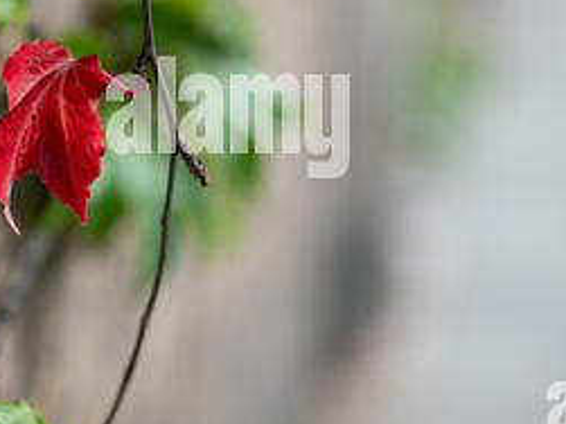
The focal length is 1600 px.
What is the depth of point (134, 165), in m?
0.828
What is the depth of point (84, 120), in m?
0.542
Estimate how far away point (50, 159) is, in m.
0.546
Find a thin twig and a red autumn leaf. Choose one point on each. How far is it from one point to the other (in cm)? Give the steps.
Thin twig: pixel (147, 307), depth ≈ 56.6 cm
Red autumn leaf: pixel (48, 125), depth ≈ 54.4 cm
Difference across the image ≈ 7.2 cm
Depth difference = 56.6 − 54.4 = 2.2 cm
Straight-line distance = √(difference across the image² + depth difference²) = √(7.2² + 2.2²) = 7.5 cm
